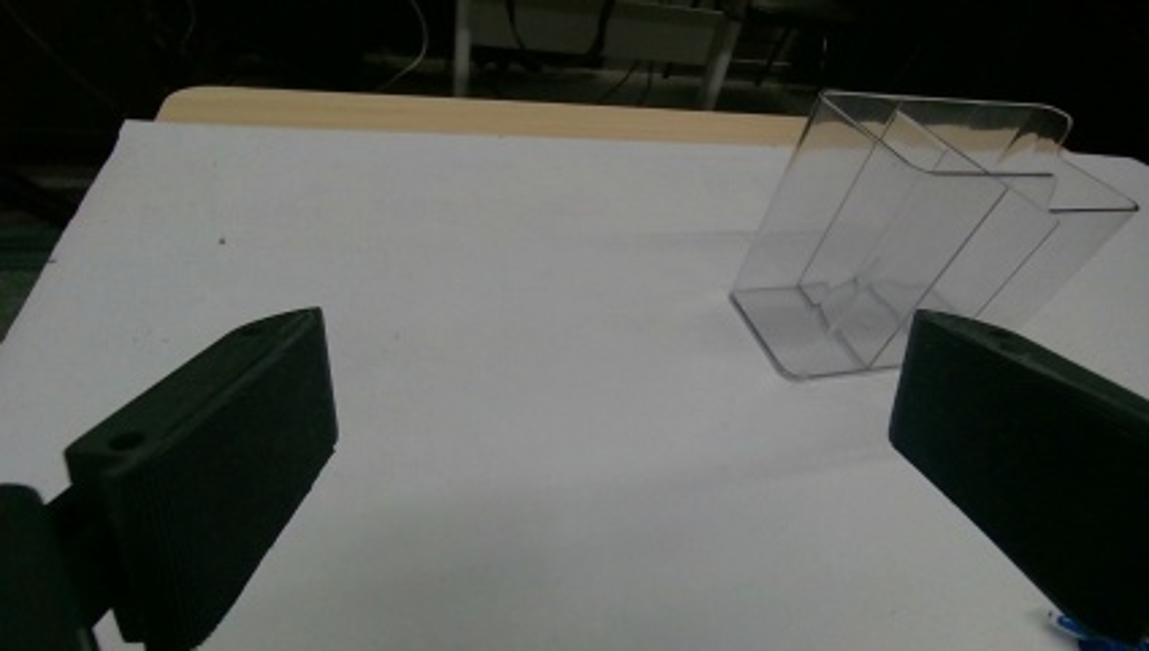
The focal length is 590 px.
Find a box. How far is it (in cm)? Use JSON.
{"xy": [922, 231], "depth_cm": 23.2}
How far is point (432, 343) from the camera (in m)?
0.24
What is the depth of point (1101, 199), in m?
0.22
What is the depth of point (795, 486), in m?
0.22
